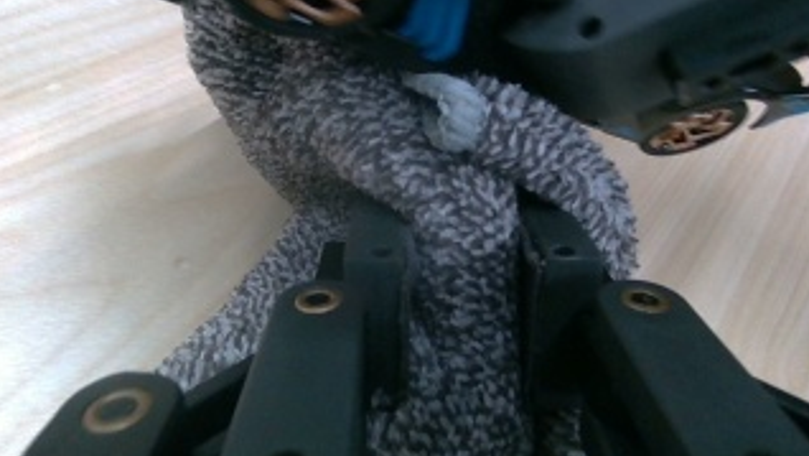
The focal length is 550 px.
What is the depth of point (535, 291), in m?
0.068
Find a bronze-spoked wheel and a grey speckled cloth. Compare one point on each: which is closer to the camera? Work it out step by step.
Bronze-spoked wheel: at (700, 126), depth ≈ 10.9 cm
Grey speckled cloth: at (324, 113), depth ≈ 8.4 cm
Comparison: 8.4 < 10.9
Answer: grey speckled cloth
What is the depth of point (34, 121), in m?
0.131
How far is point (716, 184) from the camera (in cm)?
23.0
